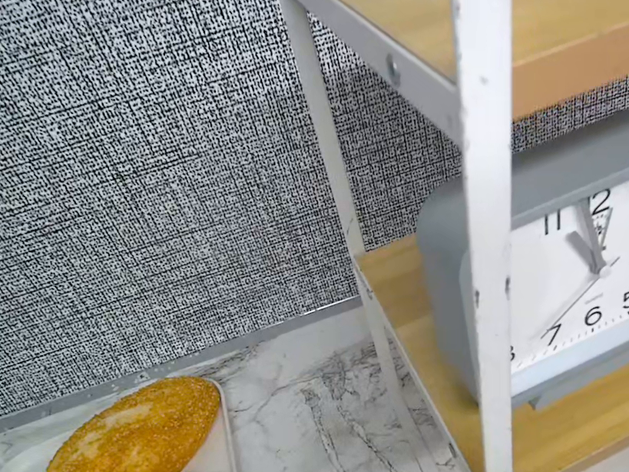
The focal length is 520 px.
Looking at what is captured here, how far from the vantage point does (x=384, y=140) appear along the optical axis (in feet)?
1.757

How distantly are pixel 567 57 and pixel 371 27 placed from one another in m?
0.057

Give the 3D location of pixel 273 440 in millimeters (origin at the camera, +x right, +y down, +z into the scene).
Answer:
(-34, 171, 446)

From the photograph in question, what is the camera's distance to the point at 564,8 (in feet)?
0.413

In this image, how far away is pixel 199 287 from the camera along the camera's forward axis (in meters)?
0.582

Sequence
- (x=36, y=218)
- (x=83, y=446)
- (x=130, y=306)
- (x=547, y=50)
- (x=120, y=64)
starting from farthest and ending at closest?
(x=130, y=306)
(x=36, y=218)
(x=120, y=64)
(x=83, y=446)
(x=547, y=50)

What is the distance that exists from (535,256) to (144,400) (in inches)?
14.65

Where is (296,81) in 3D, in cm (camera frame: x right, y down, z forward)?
(-1.0, -12.6, 50.3)

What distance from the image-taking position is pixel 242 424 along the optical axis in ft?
1.545

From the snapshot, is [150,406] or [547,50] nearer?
[547,50]

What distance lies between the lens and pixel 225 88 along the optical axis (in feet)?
1.635

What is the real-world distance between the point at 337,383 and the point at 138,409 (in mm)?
172

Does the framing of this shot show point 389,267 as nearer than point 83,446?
Yes

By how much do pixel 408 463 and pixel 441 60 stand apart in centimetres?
34.1

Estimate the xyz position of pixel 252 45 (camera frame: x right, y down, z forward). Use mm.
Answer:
(-47, -146, 486)

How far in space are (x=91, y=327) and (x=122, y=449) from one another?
0.628ft

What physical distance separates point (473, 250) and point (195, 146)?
0.425 meters

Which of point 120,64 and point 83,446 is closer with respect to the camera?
point 83,446

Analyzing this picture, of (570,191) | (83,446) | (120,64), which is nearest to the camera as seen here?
(570,191)

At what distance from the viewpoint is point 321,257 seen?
58.4cm

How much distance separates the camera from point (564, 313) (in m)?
0.225

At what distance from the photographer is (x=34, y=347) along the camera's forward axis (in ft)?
1.933

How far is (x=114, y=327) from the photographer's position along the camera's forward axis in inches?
23.24
